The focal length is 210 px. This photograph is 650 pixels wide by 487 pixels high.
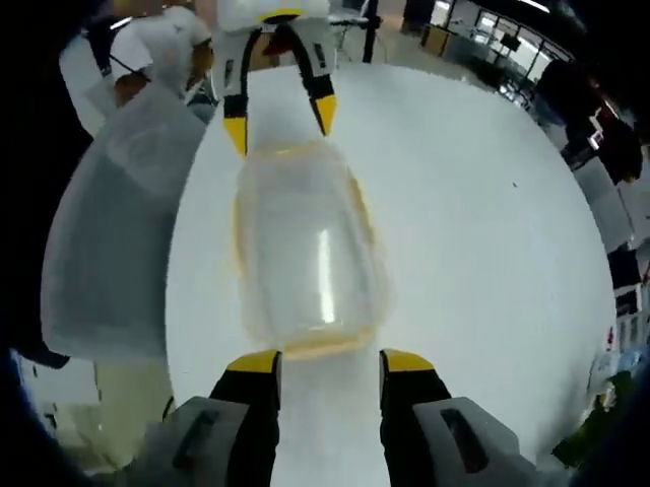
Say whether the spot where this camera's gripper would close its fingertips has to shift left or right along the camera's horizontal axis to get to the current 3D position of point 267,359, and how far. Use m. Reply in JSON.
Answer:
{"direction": "left", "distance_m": 0.043}

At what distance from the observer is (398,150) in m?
0.303

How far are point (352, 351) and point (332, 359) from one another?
22mm

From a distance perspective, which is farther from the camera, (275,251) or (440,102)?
(440,102)

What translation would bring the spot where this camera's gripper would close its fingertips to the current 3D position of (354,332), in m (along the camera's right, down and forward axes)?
(0.016, 0.030, 0.079)

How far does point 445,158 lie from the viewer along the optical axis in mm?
304

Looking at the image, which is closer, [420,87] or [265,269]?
[265,269]

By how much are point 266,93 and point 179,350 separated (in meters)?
0.507

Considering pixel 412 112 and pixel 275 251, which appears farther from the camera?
pixel 412 112

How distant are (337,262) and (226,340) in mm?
151

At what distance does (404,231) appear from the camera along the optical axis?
0.249 metres

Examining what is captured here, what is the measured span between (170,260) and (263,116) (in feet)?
0.989

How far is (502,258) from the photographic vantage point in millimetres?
237

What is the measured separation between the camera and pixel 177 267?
0.228 m

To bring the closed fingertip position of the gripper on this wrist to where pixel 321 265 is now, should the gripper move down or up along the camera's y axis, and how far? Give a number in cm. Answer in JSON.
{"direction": "up", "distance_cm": 3.8}

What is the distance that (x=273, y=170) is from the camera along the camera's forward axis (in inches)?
11.11

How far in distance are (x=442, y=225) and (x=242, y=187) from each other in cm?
27.5

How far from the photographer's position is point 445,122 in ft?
1.156

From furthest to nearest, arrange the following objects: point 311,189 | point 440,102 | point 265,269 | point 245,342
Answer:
1. point 440,102
2. point 311,189
3. point 265,269
4. point 245,342

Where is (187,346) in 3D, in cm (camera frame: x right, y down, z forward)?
(-16.5, 11.4, 19.3)

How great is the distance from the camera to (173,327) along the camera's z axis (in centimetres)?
20.0

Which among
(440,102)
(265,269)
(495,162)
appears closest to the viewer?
(265,269)

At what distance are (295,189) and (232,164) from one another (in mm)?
118

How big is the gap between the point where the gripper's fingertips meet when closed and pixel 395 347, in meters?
0.104

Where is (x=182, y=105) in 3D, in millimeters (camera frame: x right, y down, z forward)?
(-289, -286, 279)

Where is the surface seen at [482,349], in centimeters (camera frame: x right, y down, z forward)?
(19.0, 12.4, 19.2)

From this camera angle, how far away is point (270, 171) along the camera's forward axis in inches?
11.08
